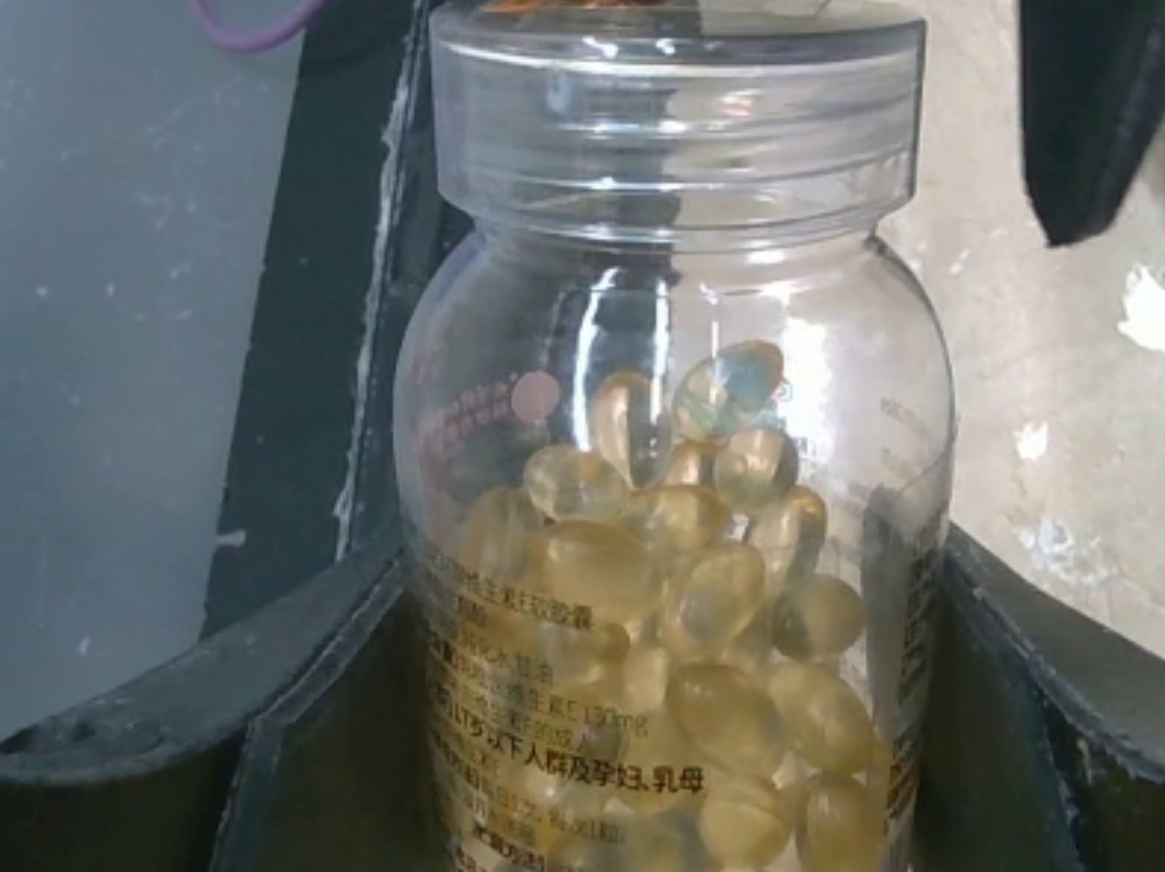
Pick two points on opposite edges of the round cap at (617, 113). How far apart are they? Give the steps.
Actual size ≈ 3.7 cm
Opposite edges: (436, 113), (918, 113)
Size in the image = 918 - 436 = 482 px
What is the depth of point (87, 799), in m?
0.052
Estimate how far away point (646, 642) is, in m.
0.093
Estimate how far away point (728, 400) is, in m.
0.091
